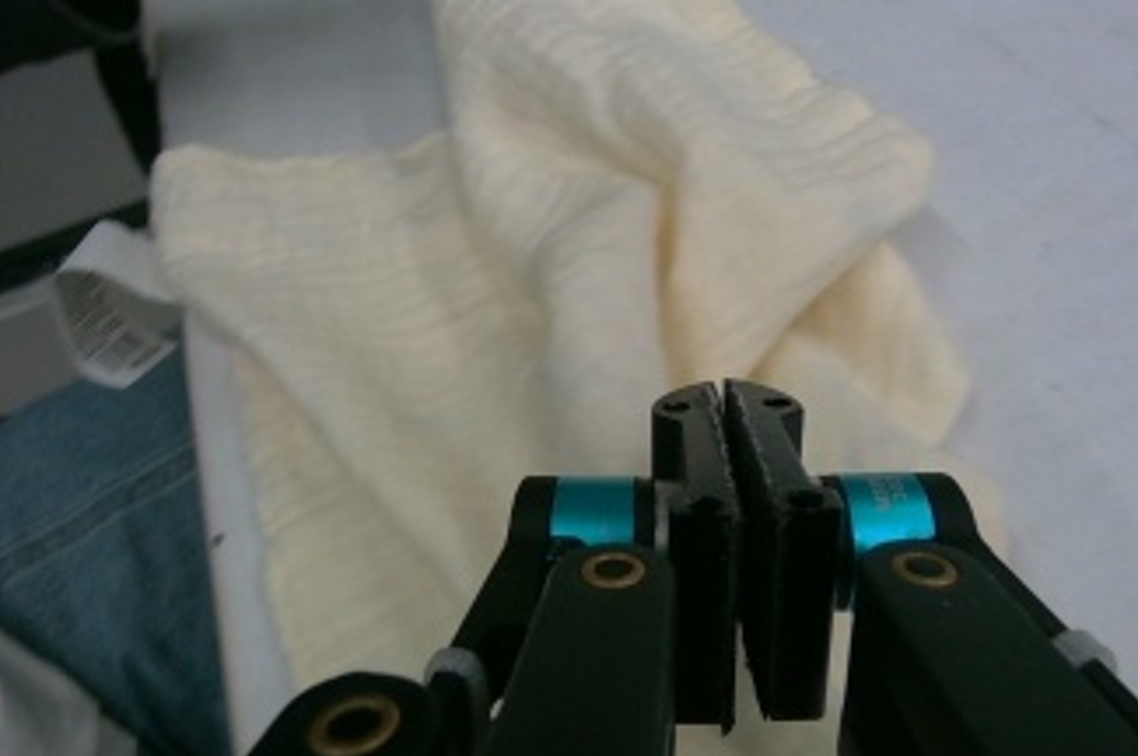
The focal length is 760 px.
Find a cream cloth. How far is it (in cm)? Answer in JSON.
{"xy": [474, 288], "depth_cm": 21.4}
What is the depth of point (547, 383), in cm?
16.7
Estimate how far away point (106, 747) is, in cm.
27.2
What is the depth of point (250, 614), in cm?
17.2
